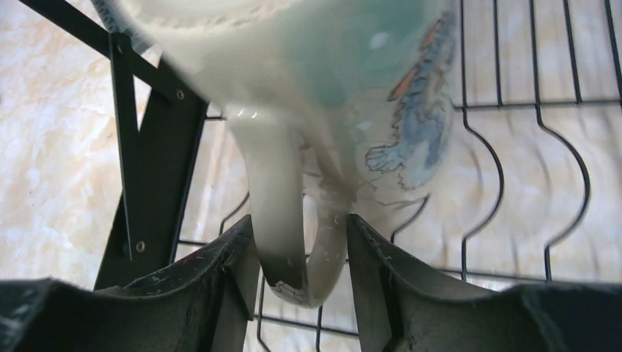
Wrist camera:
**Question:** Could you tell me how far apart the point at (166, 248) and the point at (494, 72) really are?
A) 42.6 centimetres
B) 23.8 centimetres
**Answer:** B

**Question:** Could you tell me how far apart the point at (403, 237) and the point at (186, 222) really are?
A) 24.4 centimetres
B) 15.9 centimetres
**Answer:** B

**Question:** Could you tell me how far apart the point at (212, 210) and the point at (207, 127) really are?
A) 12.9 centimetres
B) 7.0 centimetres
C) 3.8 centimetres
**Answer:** B

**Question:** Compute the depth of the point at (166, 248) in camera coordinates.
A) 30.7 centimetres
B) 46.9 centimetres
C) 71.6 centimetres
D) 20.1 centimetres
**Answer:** D

